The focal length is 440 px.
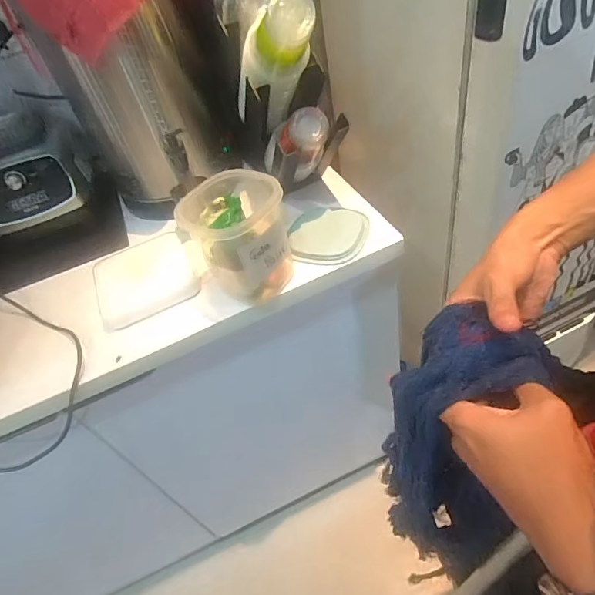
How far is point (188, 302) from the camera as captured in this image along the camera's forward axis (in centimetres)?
71.6

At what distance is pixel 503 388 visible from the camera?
0.316 metres

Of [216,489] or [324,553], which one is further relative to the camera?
[324,553]

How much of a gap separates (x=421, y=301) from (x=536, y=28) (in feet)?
2.148

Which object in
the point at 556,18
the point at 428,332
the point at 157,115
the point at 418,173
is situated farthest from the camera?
the point at 418,173

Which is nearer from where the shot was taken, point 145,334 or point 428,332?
point 428,332

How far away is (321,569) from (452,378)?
1.228 meters

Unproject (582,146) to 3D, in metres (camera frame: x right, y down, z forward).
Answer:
(0.511, -0.272, 0.782)

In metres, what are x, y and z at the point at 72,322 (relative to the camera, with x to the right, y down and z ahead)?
(-0.375, 0.042, 0.727)

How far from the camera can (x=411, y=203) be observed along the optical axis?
996mm

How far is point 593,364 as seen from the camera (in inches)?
60.11

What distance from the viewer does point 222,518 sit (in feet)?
4.086

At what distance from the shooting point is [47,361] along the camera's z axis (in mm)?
684

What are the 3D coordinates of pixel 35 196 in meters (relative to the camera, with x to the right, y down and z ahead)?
(-0.494, -0.189, 0.820)

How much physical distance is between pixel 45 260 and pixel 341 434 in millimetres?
836

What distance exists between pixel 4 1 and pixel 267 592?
148.9cm

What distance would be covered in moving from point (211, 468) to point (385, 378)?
0.481m

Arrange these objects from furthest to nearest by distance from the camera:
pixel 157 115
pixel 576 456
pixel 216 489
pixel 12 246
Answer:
pixel 216 489
pixel 12 246
pixel 157 115
pixel 576 456

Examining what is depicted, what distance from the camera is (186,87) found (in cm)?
79.0

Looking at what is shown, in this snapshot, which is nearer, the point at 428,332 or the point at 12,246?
the point at 428,332

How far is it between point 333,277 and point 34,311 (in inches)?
20.58

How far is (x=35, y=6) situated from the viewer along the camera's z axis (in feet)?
2.000

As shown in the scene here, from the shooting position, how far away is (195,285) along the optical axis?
737 millimetres
